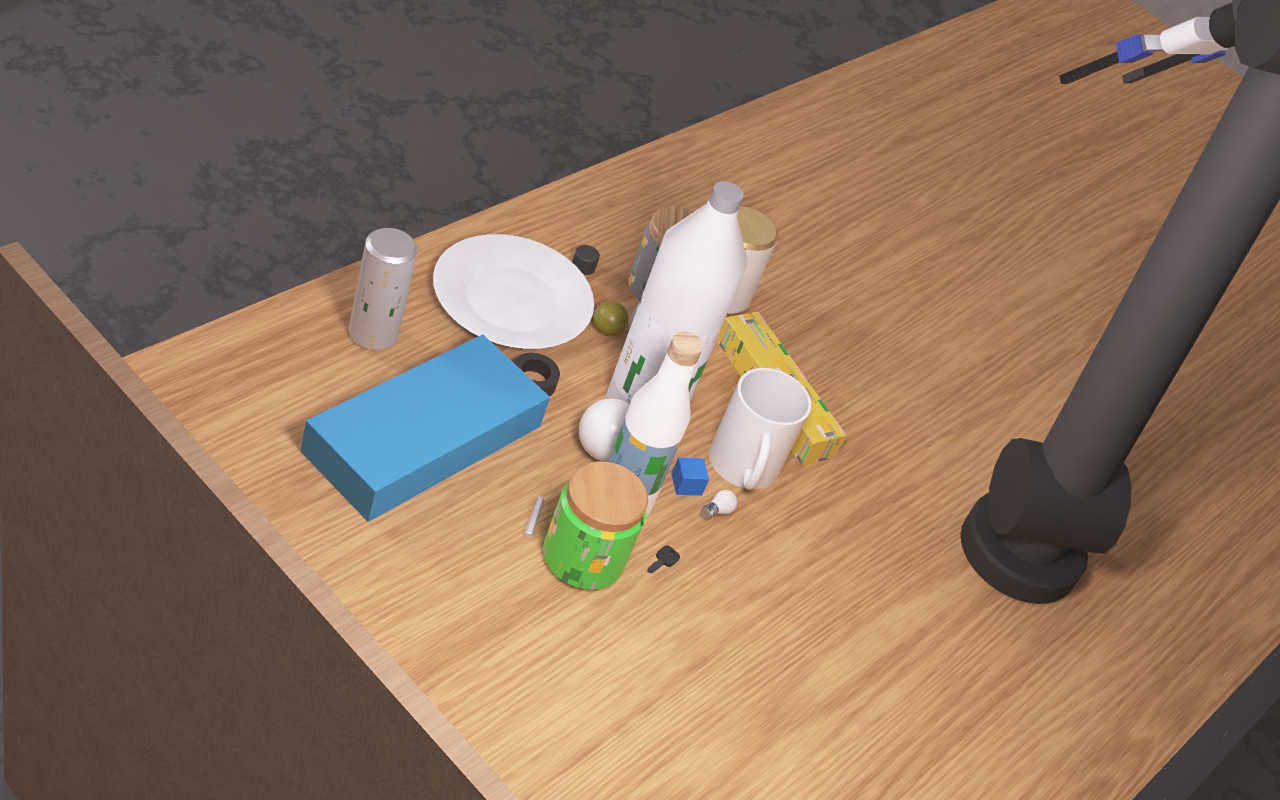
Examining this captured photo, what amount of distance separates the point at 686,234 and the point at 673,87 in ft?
6.487

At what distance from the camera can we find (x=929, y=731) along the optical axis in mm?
1592

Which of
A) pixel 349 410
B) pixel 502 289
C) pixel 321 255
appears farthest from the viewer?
pixel 321 255

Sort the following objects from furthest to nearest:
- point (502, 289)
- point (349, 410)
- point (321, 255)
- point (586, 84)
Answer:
1. point (586, 84)
2. point (321, 255)
3. point (502, 289)
4. point (349, 410)

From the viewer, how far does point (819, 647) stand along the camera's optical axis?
5.338 feet

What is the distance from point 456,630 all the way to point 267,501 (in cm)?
22.4

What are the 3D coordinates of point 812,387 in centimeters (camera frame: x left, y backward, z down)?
(-19.3, -183.0, -1.4)

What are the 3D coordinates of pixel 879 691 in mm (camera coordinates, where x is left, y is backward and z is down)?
(-235, -1609, 286)

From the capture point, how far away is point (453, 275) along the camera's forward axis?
183.9cm

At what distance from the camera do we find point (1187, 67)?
2656 millimetres

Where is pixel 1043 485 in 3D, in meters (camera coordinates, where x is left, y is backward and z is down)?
(-0.409, -1.661, 0.087)

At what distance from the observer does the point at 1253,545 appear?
1.903 metres

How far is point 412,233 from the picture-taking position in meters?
2.970

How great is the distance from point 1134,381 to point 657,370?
47.2 centimetres

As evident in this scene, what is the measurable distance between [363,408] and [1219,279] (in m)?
0.822

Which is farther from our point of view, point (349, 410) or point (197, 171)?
point (197, 171)

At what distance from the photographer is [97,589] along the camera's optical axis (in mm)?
1581

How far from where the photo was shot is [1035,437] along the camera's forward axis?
1.931 m

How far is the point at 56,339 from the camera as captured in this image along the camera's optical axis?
141.9 cm

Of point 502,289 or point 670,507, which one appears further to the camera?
point 502,289

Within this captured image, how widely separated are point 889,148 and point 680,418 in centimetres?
83.7

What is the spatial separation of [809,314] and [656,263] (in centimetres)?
38.9

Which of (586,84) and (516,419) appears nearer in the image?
(516,419)
